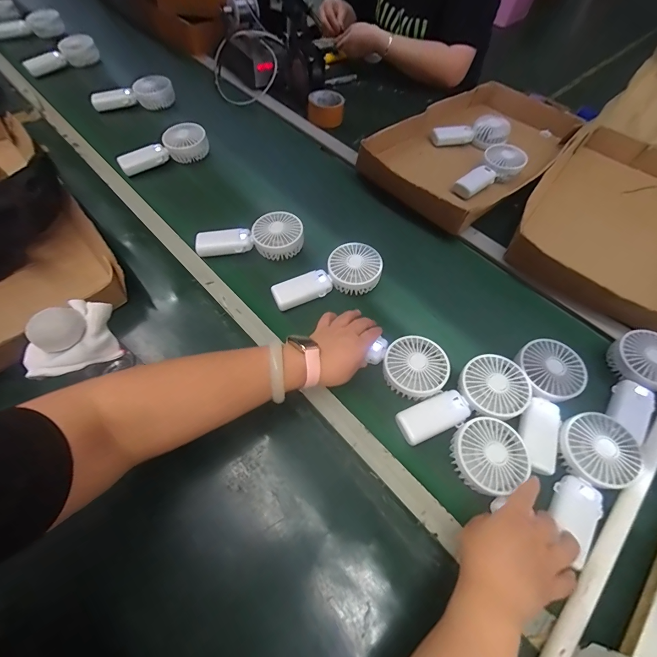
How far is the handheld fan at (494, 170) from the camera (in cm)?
72.2
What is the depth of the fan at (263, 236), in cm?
59.5
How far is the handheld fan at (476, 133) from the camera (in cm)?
80.6
